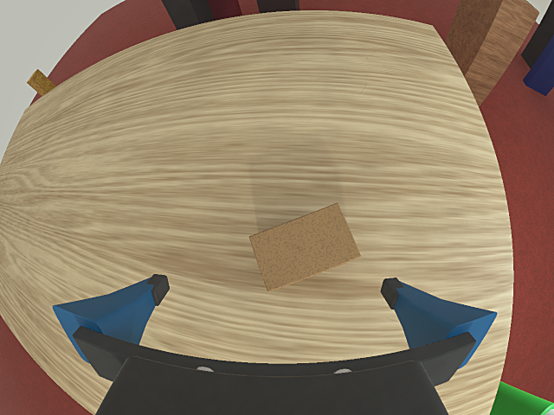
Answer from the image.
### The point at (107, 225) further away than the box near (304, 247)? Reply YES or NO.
YES

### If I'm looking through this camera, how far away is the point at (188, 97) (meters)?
approx. 0.272 m

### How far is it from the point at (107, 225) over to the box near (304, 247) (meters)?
approx. 0.238 m

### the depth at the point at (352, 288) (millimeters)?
approx. 178 mm

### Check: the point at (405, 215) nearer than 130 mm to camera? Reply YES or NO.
NO

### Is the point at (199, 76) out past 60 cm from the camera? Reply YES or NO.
NO

